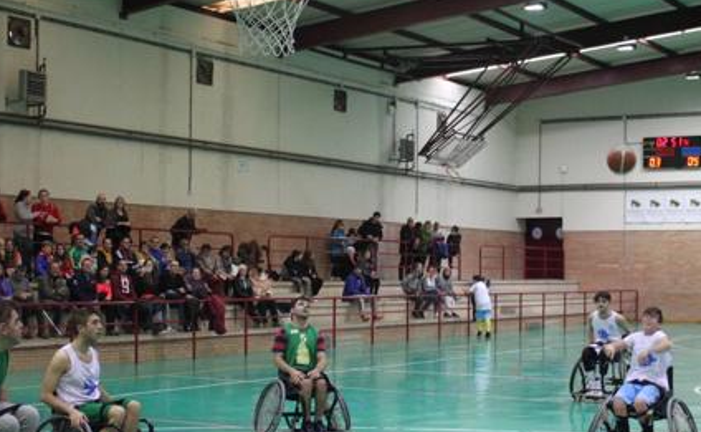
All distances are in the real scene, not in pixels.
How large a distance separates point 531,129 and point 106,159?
1829cm

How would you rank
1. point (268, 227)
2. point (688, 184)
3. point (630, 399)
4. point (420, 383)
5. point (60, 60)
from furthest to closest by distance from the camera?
point (688, 184)
point (268, 227)
point (60, 60)
point (420, 383)
point (630, 399)

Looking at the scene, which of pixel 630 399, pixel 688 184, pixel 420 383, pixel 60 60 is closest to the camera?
pixel 630 399

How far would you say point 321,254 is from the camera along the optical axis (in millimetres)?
28679

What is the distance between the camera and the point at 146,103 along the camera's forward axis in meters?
24.3

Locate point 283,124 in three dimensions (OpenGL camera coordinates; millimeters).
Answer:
(-1678, 2301, -27894)

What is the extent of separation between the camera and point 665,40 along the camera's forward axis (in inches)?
1234

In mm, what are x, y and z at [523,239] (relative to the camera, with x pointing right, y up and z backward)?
(6066, -809, -37779)

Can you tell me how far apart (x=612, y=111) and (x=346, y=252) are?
13.0 meters

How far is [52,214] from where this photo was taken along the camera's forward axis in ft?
67.9

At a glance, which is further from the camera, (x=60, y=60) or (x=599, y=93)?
(x=599, y=93)

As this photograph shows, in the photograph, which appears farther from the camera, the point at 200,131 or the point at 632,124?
the point at 632,124

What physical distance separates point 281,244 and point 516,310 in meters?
8.90

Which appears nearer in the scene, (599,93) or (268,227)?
(268,227)

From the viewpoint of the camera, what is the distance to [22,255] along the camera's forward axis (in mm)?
19754

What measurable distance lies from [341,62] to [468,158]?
20.4 ft

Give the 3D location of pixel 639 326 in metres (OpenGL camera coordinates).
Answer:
(9.14, -3.51, -33.70)

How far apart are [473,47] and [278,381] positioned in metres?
20.2

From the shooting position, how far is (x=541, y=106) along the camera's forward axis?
3727 cm

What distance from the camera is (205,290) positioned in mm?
21605

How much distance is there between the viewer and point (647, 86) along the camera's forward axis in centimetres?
3517

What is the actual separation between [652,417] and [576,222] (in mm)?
27878

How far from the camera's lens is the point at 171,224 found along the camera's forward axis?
2477 centimetres
